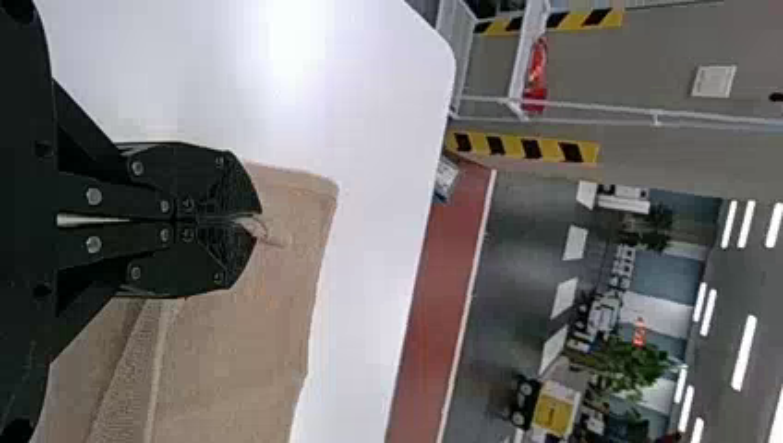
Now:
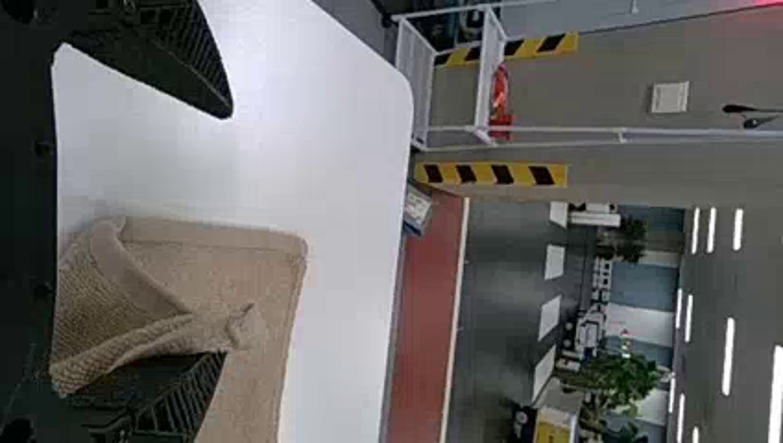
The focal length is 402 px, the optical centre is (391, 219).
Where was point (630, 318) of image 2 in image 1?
[647, 307]
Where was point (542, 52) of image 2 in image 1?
[585, 26]
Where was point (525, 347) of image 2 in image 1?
[536, 324]
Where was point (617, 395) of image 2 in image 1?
[623, 380]
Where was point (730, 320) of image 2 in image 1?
[751, 318]
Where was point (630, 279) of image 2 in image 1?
[653, 268]
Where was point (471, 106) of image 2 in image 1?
[507, 77]
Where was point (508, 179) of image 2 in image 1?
[537, 154]
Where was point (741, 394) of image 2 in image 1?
[752, 391]
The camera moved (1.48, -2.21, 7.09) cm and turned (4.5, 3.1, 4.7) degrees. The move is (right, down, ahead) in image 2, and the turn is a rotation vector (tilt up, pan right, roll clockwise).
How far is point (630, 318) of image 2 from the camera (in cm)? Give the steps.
Match in image 1: (647, 307)
Lens distortion: small
With the camera's turn undone = (647, 307) rotated by (-4.5, -3.1, -4.7) degrees = (629, 317)
Parallax in x = 629 - 630 = -1 px, too small to triangulate
Depth by eye ≈ 1350.6 cm
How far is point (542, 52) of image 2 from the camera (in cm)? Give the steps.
Match in image 1: (585, 26)
Lens distortion: small
With the camera's turn undone = (585, 26) rotated by (-4.5, -3.1, -4.7) degrees = (539, 54)
Parallax in x = 539 - 542 = -3 px, too small to triangulate
Depth by eye ≈ 190.9 cm
